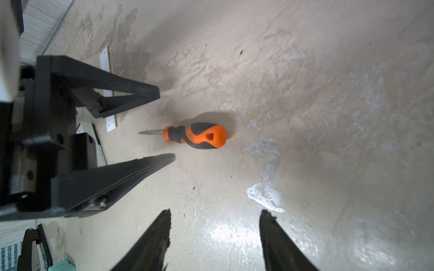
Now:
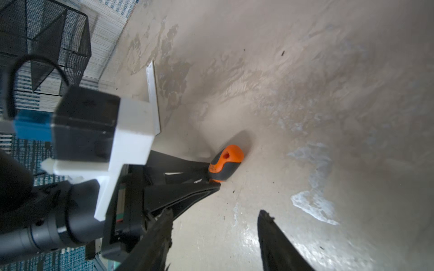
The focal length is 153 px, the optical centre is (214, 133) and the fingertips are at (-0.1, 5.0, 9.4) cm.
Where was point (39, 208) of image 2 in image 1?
out of view
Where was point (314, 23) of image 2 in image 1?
[268, 27]
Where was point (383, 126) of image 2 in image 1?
[318, 124]
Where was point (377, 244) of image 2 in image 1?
[312, 225]
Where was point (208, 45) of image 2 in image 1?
[170, 36]
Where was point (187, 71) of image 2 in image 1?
[147, 62]
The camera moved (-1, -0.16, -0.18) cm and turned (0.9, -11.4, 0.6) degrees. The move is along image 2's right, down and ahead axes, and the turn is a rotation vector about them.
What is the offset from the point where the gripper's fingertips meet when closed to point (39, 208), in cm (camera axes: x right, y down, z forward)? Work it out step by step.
In image 1: out of view, so can't triangulate
Depth ≈ 12.5 cm
Right of the camera ≈ -14.4 cm
Down from the camera ≈ 5.7 cm
Offset = (right, down, depth) - fingertips = (-14.4, 5.7, 12.5) - (-0.1, 5.0, 9.4) = (-14.3, 0.7, 3.1) cm
Between the fingers? no
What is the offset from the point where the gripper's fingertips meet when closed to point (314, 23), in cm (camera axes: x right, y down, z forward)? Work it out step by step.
In image 1: (268, 27)
Lens distortion: small
Corrected for the turn = (268, 27) rotated by (-0.9, 11.4, -0.6) degrees = (303, 20)
Disparity in x = 303 - 314 = -11 px
Pixels from centre = 303 - 214 = 89 px
Depth = (focal length * move right - pixels from centre * move ahead) / disparity = (153 * (-1) - 89 * (-0.18)) / (-11) = (-153 - (-16.02)) / (-11) = -136.98 / (-11) = 12.5 cm
Right of the camera ≈ 8.2 cm
Down from the camera ≈ -8.5 cm
Offset = (right, down, depth) - fingertips = (8.2, -8.5, 12.5) - (-0.1, 5.0, 9.4) = (8.3, -13.5, 3.1) cm
Between the fingers? no
